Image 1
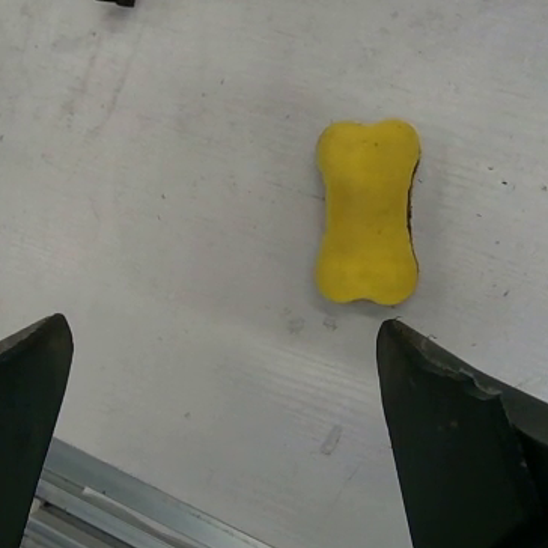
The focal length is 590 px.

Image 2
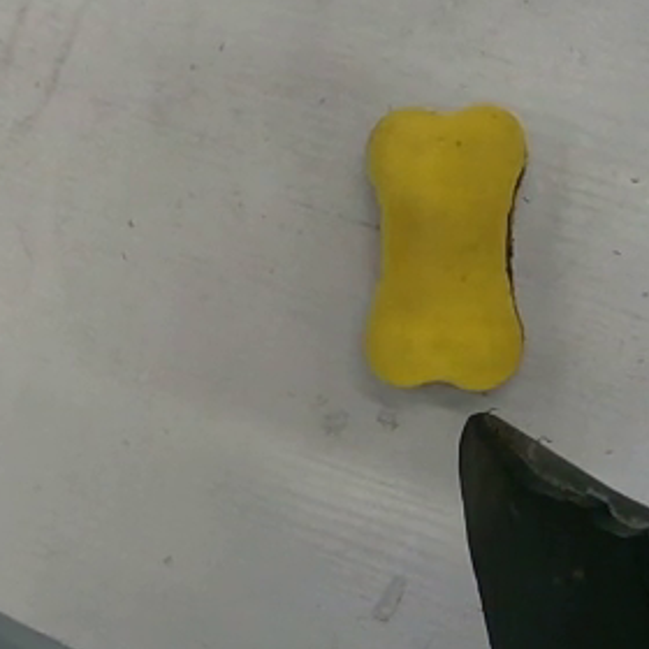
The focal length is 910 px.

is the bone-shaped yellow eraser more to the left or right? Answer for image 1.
Right.
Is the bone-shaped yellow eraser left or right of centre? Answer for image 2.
Right.
